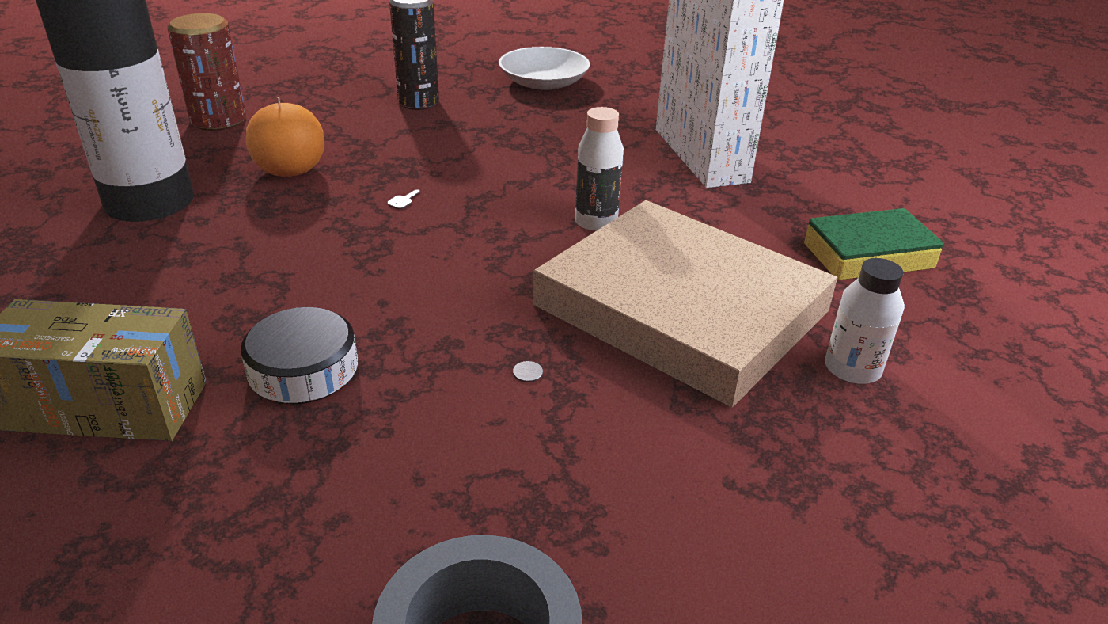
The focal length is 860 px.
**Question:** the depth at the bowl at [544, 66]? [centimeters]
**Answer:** 121.6 centimetres

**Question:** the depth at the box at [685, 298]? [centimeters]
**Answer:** 71.2 centimetres

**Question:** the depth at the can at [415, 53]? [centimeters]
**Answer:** 105.3 centimetres

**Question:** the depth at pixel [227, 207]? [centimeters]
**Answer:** 88.8 centimetres

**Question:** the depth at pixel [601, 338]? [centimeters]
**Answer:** 72.3 centimetres

